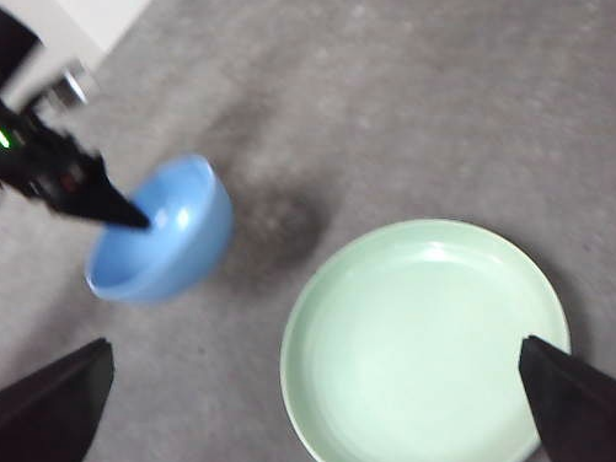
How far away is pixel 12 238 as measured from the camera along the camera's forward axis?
2.327 feet

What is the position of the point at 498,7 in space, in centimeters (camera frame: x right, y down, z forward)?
(19.0, -22.3, 54.9)

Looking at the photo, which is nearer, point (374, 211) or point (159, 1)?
point (374, 211)

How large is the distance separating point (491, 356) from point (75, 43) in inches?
55.77

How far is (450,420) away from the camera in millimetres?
369

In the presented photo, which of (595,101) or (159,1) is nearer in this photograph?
(595,101)

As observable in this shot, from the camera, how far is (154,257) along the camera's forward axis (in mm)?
503

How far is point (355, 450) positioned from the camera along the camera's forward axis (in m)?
0.379

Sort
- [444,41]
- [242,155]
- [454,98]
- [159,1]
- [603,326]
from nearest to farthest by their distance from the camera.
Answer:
1. [603,326]
2. [454,98]
3. [444,41]
4. [242,155]
5. [159,1]

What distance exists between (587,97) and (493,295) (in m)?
0.190

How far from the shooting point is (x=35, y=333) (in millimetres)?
596

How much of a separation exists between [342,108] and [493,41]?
159mm

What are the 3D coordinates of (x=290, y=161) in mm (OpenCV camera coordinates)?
(-18, -71, 565)

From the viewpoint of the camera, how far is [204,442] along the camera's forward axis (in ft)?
1.452

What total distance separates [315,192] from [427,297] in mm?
163

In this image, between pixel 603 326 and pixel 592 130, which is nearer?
pixel 603 326

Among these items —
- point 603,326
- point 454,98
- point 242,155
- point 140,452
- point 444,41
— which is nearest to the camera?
point 603,326

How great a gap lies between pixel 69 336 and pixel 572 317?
0.467 m

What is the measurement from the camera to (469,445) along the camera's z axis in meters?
0.356

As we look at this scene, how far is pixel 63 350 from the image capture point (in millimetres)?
565

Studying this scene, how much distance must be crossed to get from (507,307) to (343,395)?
133mm

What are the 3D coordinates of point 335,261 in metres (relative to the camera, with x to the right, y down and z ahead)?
(0.022, 0.024, 0.448)

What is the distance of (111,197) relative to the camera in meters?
0.461
